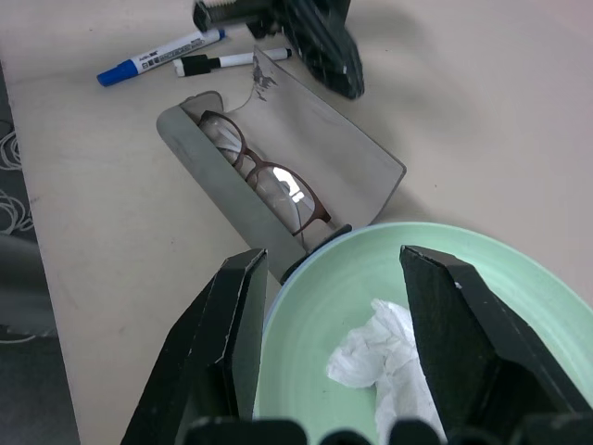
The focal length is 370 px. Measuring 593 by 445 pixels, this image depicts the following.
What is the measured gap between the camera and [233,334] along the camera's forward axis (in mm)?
61

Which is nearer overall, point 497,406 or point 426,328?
point 497,406

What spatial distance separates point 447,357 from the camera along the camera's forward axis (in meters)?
0.070

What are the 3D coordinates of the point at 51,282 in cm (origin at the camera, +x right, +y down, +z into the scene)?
(-11.3, 2.8, 17.0)

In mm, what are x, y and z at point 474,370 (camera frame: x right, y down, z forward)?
(31, 25, 62)

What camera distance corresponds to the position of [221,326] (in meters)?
0.062

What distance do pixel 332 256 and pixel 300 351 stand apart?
4.3 centimetres

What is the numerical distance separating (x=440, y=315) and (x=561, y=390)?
2.3 cm

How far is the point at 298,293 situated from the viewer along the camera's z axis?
15.6cm

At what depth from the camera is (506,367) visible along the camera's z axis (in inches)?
2.21

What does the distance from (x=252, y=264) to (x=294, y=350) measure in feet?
0.277

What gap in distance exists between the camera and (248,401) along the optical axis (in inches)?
2.68

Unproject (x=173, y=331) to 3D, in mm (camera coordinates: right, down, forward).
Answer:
(-20, 19, 63)

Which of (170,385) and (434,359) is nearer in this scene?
(170,385)

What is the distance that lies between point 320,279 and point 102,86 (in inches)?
7.96

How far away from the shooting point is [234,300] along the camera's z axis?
66mm

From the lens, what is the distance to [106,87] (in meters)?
0.246

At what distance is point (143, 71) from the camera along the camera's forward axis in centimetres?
25.2

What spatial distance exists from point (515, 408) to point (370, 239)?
118 millimetres

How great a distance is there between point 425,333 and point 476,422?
0.022 metres
